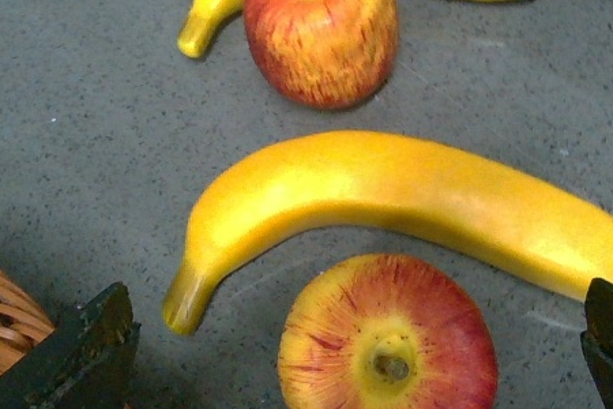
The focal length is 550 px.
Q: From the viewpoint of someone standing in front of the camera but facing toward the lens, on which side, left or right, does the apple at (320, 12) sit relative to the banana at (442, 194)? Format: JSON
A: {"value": "right"}
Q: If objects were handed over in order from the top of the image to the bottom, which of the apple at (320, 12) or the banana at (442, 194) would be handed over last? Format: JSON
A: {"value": "the banana"}
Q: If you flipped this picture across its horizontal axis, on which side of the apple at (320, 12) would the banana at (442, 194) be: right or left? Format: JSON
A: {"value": "right"}
